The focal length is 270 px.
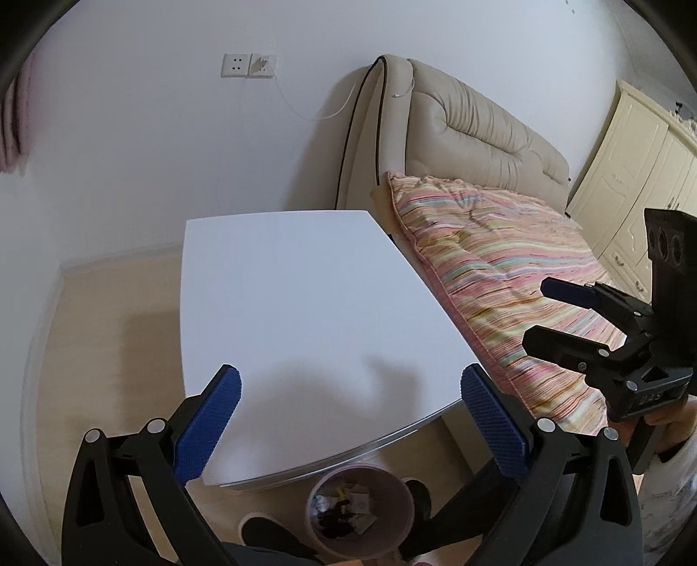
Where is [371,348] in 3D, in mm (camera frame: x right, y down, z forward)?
(23, 62, 302)

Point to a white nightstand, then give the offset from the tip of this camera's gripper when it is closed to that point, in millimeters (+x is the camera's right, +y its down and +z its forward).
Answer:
(305, 313), offset (-55, -13, 184)

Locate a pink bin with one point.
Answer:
(360, 510)

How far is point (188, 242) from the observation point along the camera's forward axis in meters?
0.34

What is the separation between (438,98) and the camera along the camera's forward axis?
0.67 meters

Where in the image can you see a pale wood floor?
[94, 344]

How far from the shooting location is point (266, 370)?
251 millimetres

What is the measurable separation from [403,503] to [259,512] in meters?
0.34

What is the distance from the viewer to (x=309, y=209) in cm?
108.4

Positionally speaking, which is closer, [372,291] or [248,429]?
[248,429]

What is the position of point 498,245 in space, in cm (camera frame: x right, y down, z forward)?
(38.8, -13.1, 62.8)

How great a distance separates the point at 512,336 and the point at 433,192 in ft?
1.49

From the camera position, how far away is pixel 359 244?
439 millimetres

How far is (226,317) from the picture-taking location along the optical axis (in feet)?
0.92

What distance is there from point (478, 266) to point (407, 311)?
33.7 centimetres

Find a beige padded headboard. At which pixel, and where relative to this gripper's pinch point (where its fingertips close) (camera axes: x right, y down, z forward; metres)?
[471,139], offset (0.440, -0.609, 0.667)

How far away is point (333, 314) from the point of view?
12.73 inches

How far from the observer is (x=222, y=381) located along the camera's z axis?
0.09m

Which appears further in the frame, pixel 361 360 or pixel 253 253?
pixel 253 253

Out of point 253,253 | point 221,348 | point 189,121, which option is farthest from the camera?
point 189,121

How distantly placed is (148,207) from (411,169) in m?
0.95
